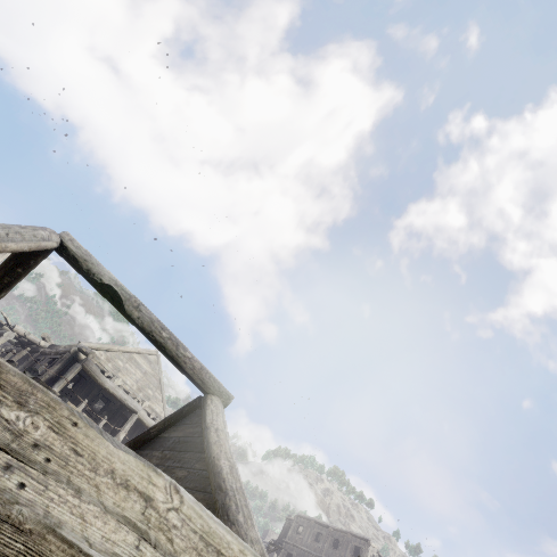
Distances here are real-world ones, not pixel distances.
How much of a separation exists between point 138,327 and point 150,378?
1972cm

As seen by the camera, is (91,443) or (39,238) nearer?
(91,443)

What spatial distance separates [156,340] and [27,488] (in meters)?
5.64

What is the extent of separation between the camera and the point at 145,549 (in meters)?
2.82

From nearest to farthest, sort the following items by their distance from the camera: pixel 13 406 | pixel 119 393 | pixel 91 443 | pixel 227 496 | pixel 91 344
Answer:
pixel 13 406
pixel 91 443
pixel 227 496
pixel 119 393
pixel 91 344

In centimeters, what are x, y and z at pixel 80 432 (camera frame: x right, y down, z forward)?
(-145, 113, 283)

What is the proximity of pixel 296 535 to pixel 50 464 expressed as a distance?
152ft

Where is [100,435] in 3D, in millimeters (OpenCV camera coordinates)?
(-1337, 1191, 2908)

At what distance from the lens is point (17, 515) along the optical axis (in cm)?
242

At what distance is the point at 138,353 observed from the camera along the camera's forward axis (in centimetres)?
2547

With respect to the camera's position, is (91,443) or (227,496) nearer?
(91,443)

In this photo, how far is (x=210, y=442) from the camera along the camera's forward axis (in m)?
6.11

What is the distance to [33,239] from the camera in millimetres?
6373

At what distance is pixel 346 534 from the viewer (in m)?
38.4

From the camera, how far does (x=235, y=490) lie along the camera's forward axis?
4.74 m

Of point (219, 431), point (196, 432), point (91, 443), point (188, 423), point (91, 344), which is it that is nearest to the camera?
point (91, 443)

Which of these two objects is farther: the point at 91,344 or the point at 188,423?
the point at 91,344

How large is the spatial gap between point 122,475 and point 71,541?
47cm

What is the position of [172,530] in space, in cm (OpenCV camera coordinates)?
(-82, 198, 300)

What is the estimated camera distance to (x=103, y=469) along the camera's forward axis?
285cm

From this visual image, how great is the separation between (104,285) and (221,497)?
16.7 feet

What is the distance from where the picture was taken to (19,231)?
19.5 feet

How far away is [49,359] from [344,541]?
3378 centimetres
